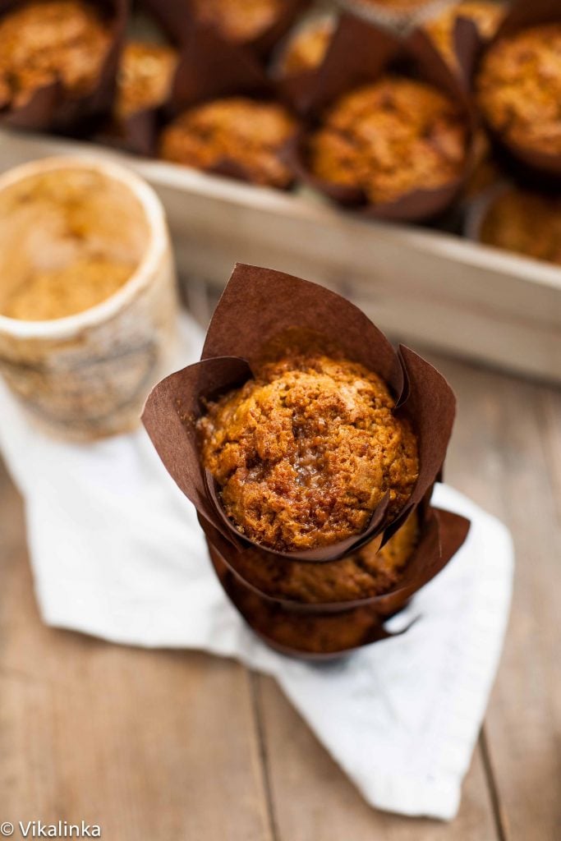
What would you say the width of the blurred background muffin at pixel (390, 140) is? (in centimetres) 6.8
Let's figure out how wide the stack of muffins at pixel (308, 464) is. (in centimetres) 8.9
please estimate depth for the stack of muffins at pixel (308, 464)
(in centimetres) 42.6
